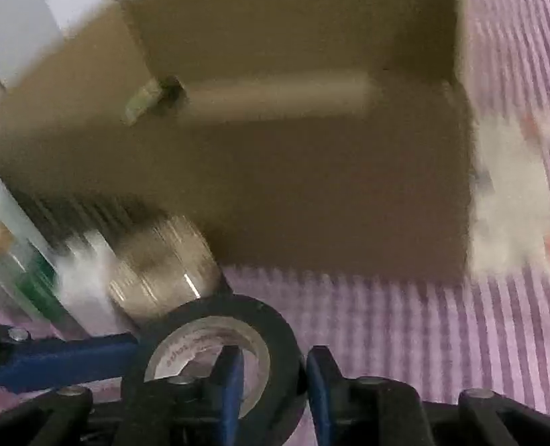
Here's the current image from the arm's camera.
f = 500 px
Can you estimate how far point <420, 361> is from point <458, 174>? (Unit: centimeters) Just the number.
9.3

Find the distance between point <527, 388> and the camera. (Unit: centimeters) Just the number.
20.0

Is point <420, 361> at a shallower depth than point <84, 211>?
yes

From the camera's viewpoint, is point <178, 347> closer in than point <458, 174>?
yes

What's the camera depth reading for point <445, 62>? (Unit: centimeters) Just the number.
36.8

